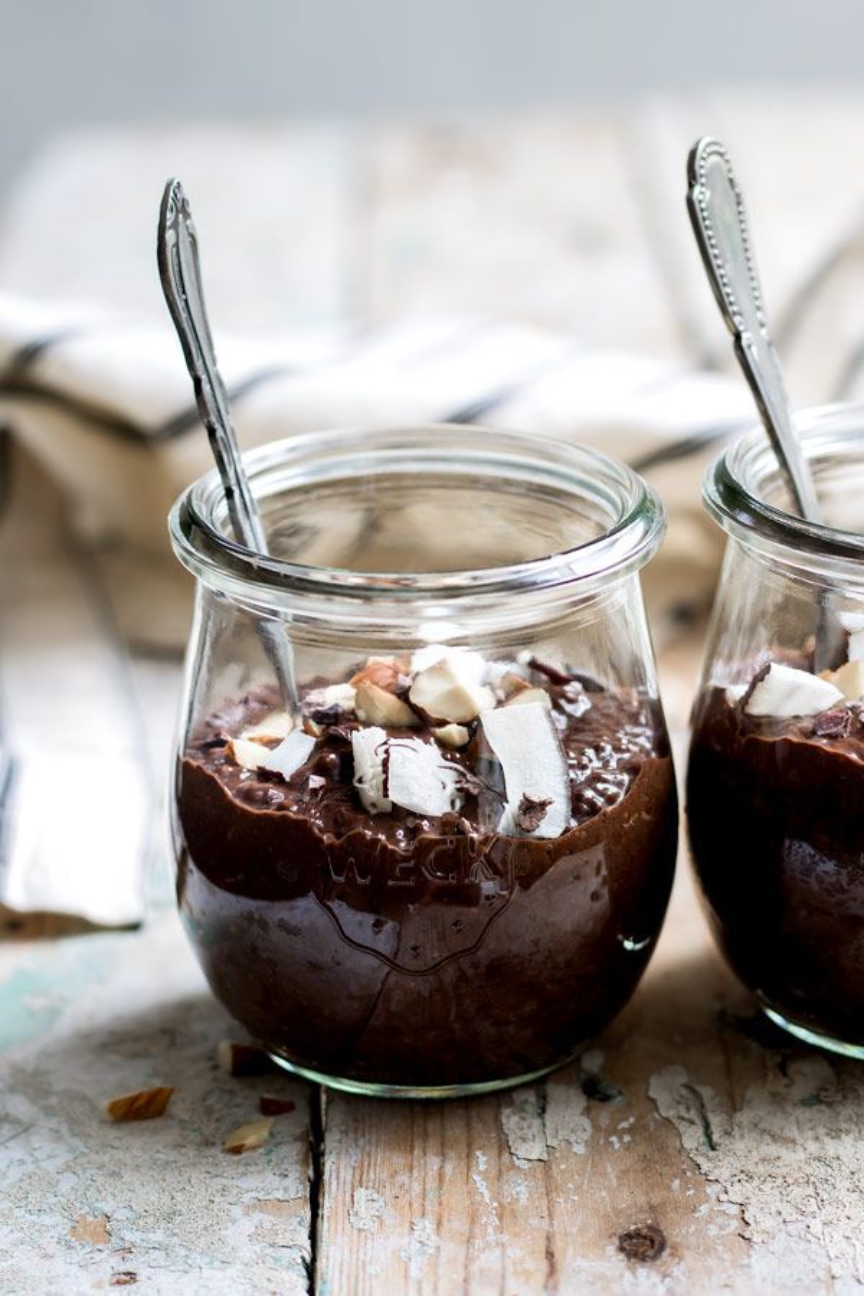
breadth of the glass jar @ <424, 753> = 3 inches
the glass jar @ <424, 753> distance from lens = 14 inches
